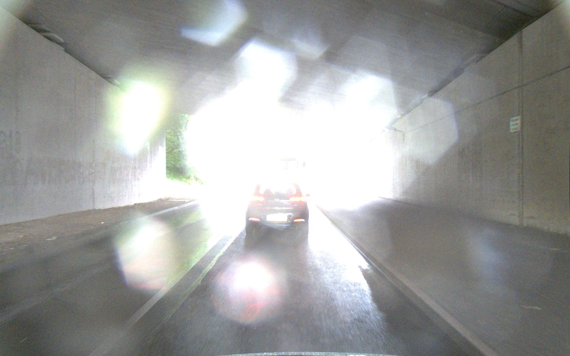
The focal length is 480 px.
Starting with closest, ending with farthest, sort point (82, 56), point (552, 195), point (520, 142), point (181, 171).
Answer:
point (552, 195), point (520, 142), point (82, 56), point (181, 171)

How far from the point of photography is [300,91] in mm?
22949

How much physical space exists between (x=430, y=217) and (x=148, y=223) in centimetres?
947

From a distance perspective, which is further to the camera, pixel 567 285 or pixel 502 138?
pixel 502 138

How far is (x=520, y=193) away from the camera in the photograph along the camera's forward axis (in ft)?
44.5

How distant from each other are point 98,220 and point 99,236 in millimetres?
3269

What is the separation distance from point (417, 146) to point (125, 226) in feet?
49.5

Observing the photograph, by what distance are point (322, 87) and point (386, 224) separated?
9432mm

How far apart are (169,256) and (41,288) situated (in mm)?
2819

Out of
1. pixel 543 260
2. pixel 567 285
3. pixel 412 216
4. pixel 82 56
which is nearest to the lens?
pixel 567 285

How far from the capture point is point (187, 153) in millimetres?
35795

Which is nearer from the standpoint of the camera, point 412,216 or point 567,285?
point 567,285

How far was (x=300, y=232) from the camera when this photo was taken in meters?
12.1

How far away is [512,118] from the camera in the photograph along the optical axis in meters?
13.8

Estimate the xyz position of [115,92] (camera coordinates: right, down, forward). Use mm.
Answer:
(-7589, -3451, 20921)

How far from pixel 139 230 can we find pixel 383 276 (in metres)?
8.42

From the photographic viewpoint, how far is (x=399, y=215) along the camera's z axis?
17538 mm

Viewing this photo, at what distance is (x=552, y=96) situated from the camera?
11921 millimetres

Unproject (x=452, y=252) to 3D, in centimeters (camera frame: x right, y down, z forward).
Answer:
(310, 140, 911)

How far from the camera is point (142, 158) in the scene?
972 inches

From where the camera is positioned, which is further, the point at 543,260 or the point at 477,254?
the point at 477,254

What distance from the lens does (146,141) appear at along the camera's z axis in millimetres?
25461

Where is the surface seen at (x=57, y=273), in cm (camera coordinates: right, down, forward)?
(-371, 150, 765)
